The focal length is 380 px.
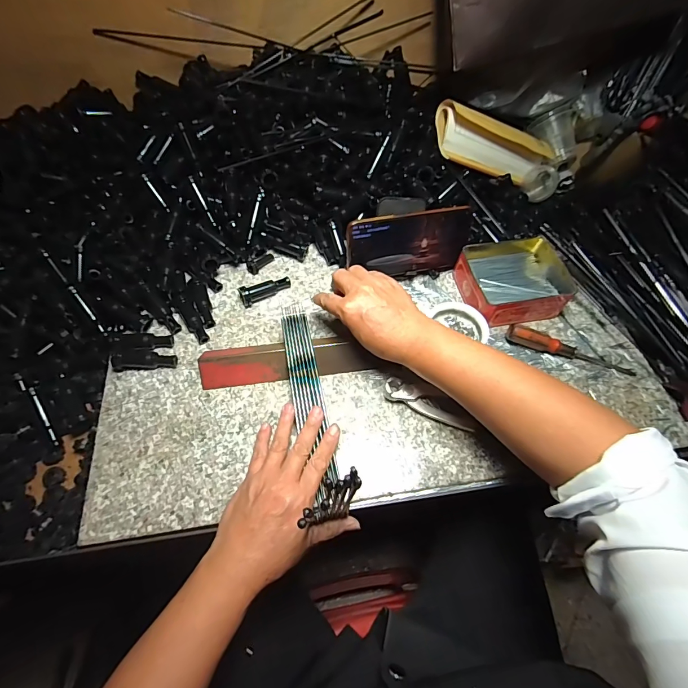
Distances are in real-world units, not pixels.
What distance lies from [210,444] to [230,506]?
0.243 feet

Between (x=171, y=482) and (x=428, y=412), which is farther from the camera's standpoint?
(x=428, y=412)

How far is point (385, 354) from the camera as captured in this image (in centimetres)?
38.9

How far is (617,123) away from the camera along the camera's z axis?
1.898 feet

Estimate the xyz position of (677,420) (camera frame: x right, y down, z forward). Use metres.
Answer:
(0.377, 0.086, 0.431)

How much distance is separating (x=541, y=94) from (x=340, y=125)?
339 millimetres

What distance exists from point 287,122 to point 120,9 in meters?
0.253

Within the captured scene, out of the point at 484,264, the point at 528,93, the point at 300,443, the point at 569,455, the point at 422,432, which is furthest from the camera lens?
the point at 528,93

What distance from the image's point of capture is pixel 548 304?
0.507 m

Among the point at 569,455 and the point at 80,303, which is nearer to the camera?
the point at 569,455

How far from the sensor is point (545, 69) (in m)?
0.578

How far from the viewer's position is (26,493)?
0.387m

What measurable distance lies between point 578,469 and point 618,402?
8.02 inches

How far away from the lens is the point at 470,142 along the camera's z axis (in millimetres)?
554

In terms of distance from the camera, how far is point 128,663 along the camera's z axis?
277mm

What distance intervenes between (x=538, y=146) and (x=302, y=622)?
0.751m

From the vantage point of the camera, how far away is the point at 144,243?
49.4 centimetres

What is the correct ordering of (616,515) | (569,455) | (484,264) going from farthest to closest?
1. (484,264)
2. (569,455)
3. (616,515)

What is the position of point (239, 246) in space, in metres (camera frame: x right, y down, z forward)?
(-0.138, -0.130, 0.506)

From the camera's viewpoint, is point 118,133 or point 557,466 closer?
point 557,466

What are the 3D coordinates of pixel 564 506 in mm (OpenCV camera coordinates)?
(171, 127, 296)

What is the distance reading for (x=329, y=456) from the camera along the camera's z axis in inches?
14.64

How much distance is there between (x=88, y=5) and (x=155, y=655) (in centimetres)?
71.7
